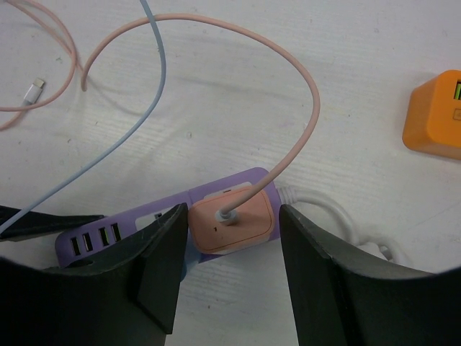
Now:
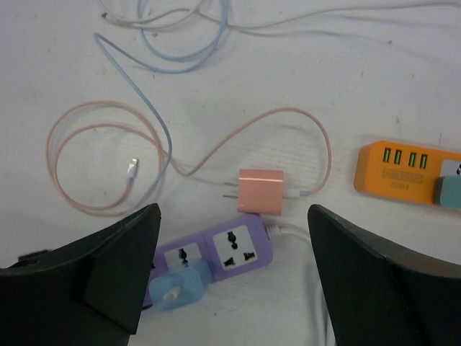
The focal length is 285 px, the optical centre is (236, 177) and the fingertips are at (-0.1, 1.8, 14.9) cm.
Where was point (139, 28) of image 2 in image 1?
out of view
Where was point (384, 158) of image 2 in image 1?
[455, 94]
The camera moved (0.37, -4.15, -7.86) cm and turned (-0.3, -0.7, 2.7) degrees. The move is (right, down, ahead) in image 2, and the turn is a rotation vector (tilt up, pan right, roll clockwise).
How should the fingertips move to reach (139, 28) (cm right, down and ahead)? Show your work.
Match in image 1: out of view, so can't triangulate
Depth ~ 30.8 cm
Right of the camera ~ -10.6 cm
Down from the camera ~ -16.3 cm
From the fingertips = (right, down, depth) - fingertips = (-10.6, -16.3, 30.8) - (-0.1, 1.8, 14.9) = (-10.5, -18.1, 15.9) cm
Would the fingertips close on that exact spot? no
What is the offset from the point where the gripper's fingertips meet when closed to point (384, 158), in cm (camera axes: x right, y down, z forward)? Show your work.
Match in image 1: (455, 94)
Lens distortion: small
Without the rotation = (455, 94) rotated by (0.3, 0.7, -2.7) degrees = (457, 81)
Parallax in y = 81 - 158 = -77 px
Pixels from centre = 81 - 177 = -96 px
Depth = (focal length * move down - pixels from centre * move ahead) / parallax = (285 * (-4.15) - (-96) * (-7.86)) / (-77) = (-1182.75 - 754.56) / (-77) = -1937.31 / (-77) = 25.2 cm
Right of the camera = (x - centre x) * depth / focal length = (384 - 236) * 25.2 / 285 = 13.1 cm
Down from the camera = (y - centre y) * depth / focal length = (158 - 177) * 25.2 / 285 = -1.7 cm
From the fingertips = (right, down, depth) - fingertips = (13.1, -1.7, 25.2) - (-0.1, 1.8, 14.9) = (13.2, -3.5, 10.3) cm
Would the fingertips close on that exact spot? no
